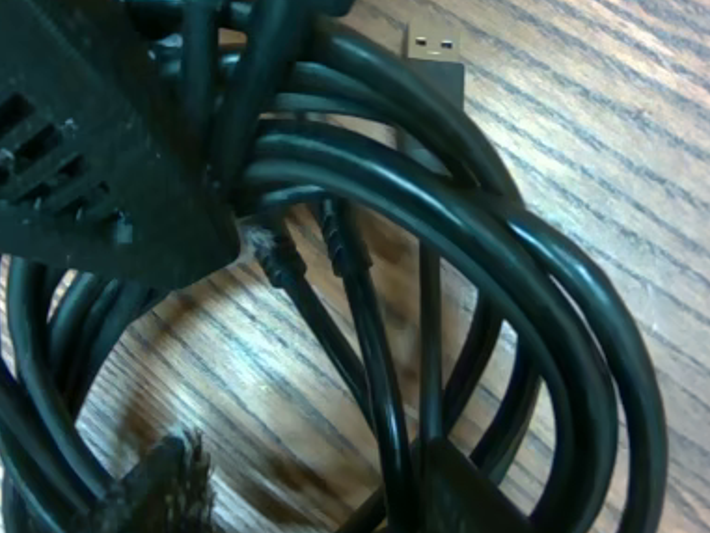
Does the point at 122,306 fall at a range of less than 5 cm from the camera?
nope

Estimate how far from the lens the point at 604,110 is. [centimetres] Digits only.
14.5

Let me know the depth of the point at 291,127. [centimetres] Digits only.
7.9

